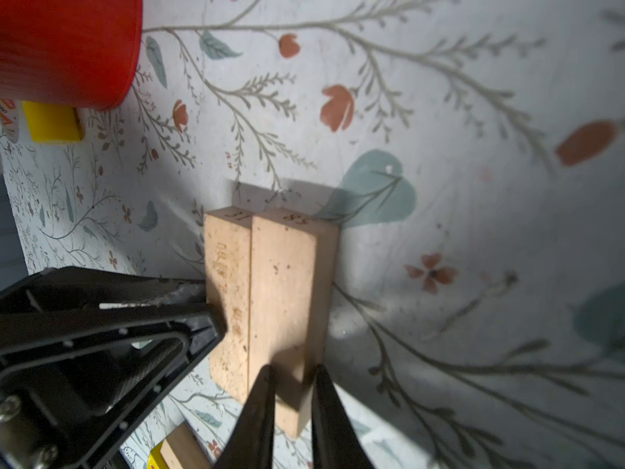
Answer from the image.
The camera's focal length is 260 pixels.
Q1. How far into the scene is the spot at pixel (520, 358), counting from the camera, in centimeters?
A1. 6.7 cm.

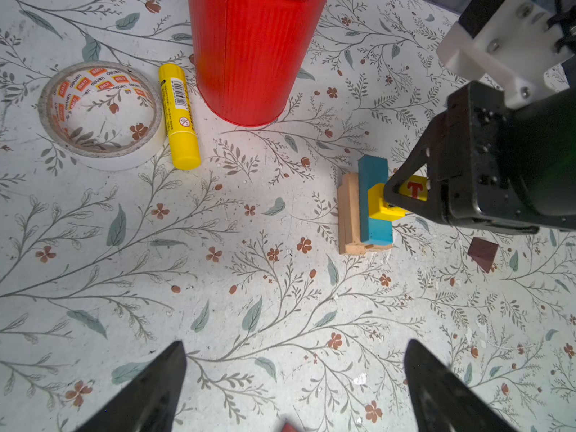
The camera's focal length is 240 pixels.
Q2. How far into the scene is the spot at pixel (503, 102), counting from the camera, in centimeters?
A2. 12.6 cm.

